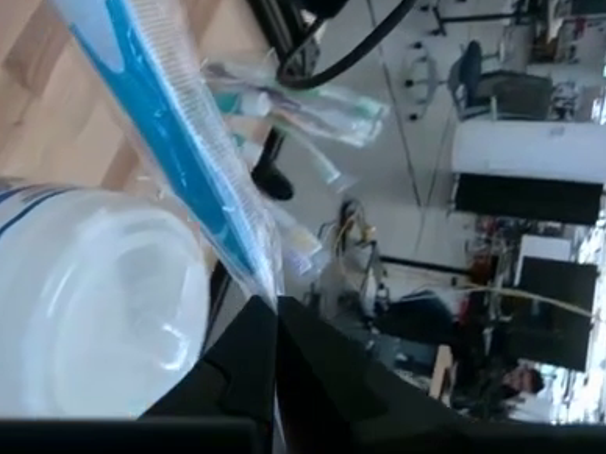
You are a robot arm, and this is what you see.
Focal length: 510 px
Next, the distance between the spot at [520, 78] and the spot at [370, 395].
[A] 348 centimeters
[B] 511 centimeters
[B]
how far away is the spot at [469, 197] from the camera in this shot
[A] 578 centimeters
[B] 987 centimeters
[A]
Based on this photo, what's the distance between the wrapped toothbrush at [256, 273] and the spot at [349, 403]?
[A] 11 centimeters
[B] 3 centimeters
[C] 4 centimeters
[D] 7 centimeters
[C]
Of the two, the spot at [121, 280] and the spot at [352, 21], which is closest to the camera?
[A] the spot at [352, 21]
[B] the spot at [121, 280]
[B]
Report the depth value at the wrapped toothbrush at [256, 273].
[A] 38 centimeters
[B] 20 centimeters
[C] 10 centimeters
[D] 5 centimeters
[C]
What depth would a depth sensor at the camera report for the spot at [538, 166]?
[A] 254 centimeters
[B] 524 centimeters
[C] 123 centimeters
[B]
